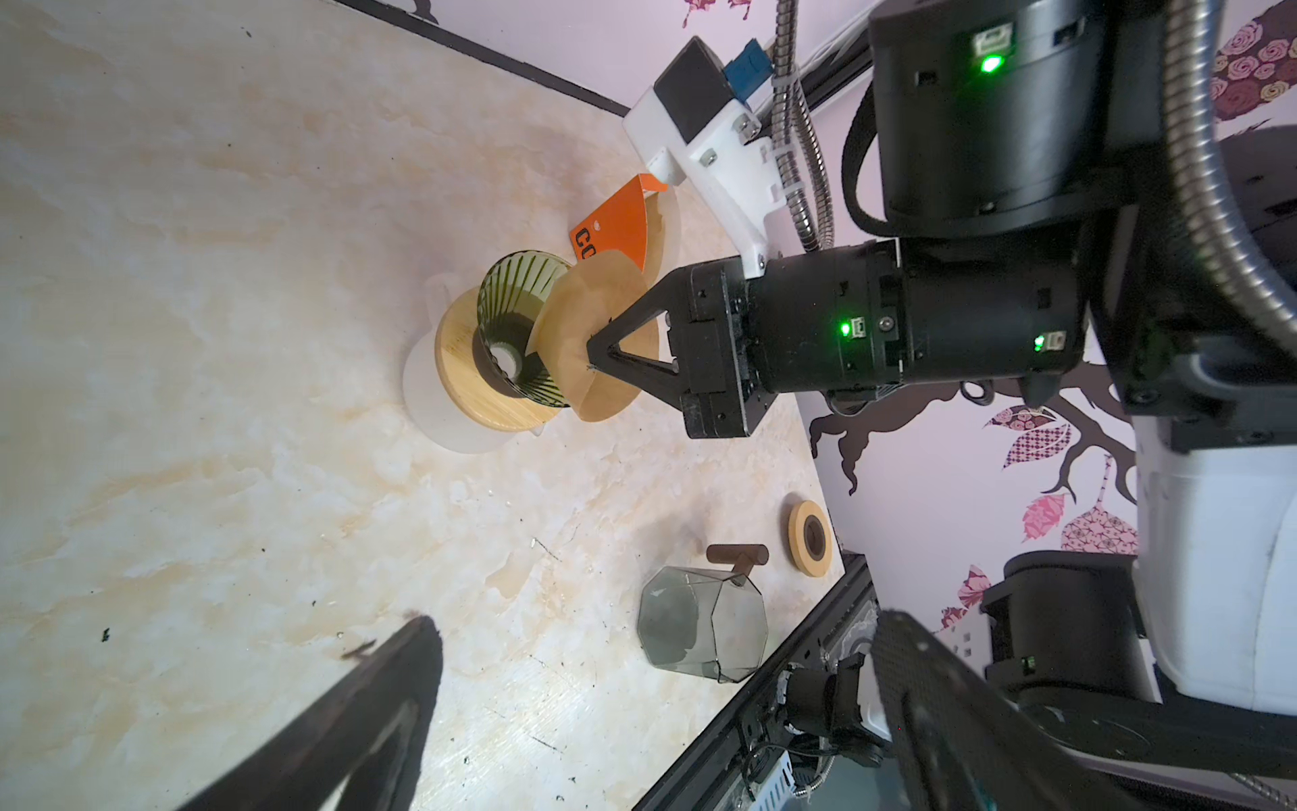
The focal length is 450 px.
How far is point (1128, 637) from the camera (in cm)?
25.9
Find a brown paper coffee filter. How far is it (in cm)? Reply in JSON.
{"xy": [601, 285], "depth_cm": 25.4}
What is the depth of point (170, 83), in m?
0.300
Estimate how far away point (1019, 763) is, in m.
0.061
